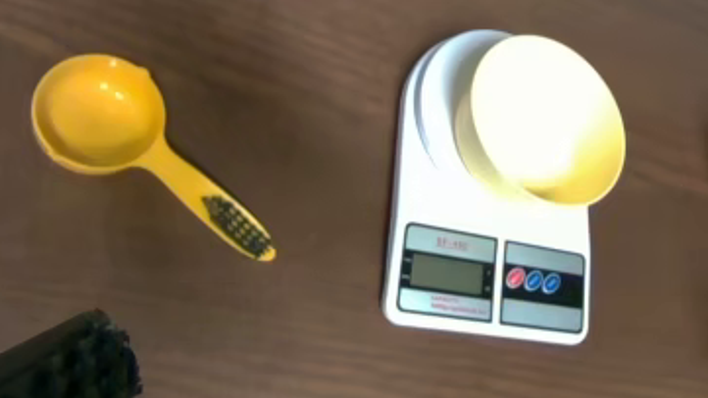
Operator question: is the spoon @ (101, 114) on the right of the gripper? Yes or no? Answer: no
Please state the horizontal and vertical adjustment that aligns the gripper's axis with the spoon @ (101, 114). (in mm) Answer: The alignment correction needed for the spoon @ (101, 114) in the gripper's own frame is 188 mm left and 76 mm down.
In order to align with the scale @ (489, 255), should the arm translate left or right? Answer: I'm going with right.
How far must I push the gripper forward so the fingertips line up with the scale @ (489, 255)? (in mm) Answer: About 273 mm along the axis.
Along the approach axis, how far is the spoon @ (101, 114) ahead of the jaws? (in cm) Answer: 25.3 cm ahead.
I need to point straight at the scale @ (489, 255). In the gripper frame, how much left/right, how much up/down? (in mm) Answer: It's 36 mm right and 188 mm down in the gripper's frame.
